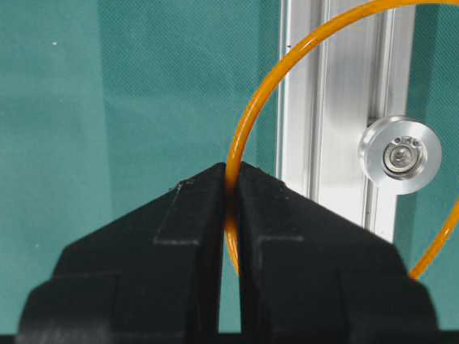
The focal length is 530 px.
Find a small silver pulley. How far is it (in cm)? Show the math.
Position in the image: (400, 152)
Opposite edges: (371, 125), (428, 182)
Size in pixels = sqrt((428 - 371)^2 + (182 - 125)^2) = 81 px
Physical size: about 3.4 cm
Depth = focal length * physical size / size in pixels = 530 * 3.4 / 81 = 22.2 cm
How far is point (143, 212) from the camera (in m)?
0.102
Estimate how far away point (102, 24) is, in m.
0.265
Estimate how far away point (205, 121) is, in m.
0.282
